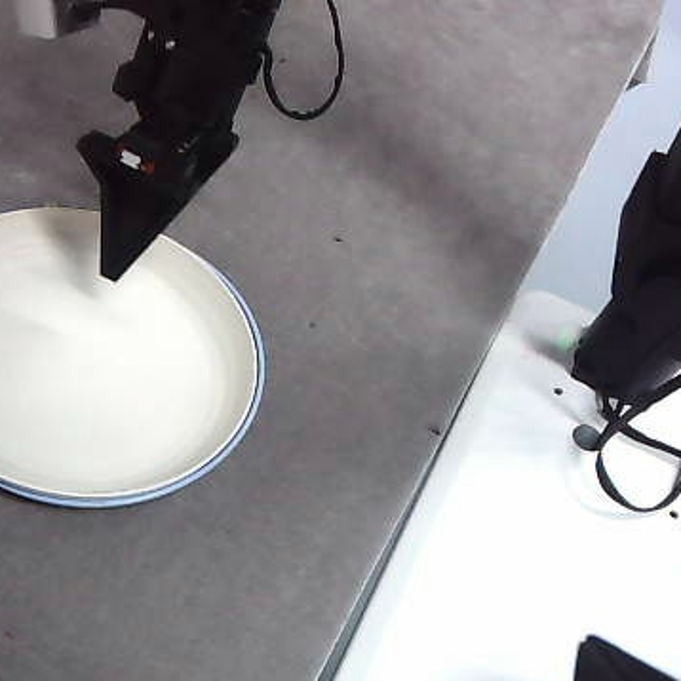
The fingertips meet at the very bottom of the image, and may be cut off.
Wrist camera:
Query: How far does the TCP still need to travel forward to reach the level of the white plate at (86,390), in millimetres?
Result: 385
Query: What lateral offset do the fingertips have to make up to be aligned with the white plate, in millimetres?
Result: left 103
